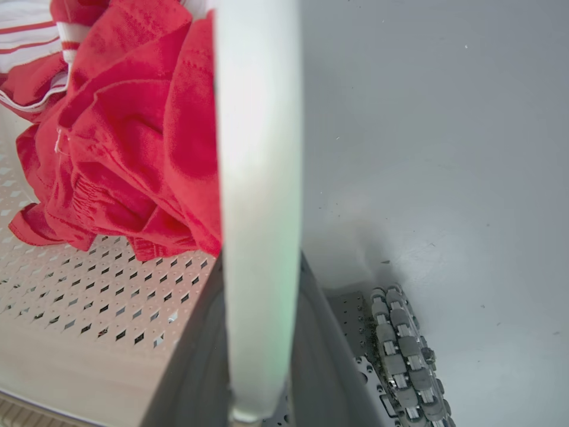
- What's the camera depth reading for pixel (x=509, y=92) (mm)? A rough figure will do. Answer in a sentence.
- The camera is separated from pixel (x=509, y=92) by 386 mm.
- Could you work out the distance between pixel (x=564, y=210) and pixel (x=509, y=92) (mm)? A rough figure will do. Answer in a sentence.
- Taking depth into account, pixel (x=564, y=210) and pixel (x=509, y=92) are 181 mm apart.
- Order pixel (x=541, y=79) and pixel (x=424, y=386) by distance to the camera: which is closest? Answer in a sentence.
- Comparing how far pixel (x=541, y=79) and pixel (x=424, y=386) are from the camera, the nearer is pixel (x=424, y=386).
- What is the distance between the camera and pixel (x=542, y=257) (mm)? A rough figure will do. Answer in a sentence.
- Pixel (x=542, y=257) is at a depth of 446 mm.
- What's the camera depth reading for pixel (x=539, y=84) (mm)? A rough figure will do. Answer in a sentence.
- The distance between the lens and pixel (x=539, y=84) is 378 mm.
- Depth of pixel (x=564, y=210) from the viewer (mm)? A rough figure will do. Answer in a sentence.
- Pixel (x=564, y=210) lies at roughly 420 mm from the camera.
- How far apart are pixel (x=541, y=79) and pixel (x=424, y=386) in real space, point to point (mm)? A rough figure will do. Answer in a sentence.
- A straight line from pixel (x=541, y=79) to pixel (x=424, y=386) would be 392 mm long.
